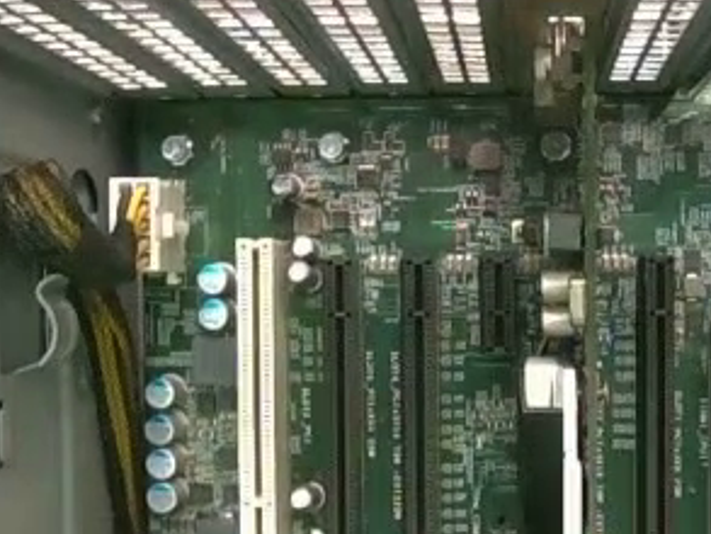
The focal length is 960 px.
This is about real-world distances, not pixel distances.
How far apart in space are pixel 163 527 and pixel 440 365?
86 millimetres

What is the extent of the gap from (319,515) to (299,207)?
0.082 meters

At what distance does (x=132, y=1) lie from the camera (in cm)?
18.3

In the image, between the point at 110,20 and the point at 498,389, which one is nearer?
the point at 110,20

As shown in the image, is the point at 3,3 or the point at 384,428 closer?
the point at 3,3

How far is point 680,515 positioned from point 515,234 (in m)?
0.086

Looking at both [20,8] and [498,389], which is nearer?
[20,8]

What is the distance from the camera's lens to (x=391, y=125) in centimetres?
25.6

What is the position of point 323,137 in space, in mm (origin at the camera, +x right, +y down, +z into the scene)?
(-7, -34, 258)

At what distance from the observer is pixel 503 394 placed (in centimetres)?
24.7

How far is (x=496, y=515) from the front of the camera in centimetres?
24.6

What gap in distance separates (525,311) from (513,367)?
1.5 centimetres

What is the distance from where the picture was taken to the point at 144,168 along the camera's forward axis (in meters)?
0.268

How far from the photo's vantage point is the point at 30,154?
22.8 centimetres

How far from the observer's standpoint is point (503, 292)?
0.242 metres

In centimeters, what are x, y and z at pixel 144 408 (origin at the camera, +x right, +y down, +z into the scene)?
(-5.4, 3.8, 26.1)

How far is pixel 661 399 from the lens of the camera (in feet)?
0.781
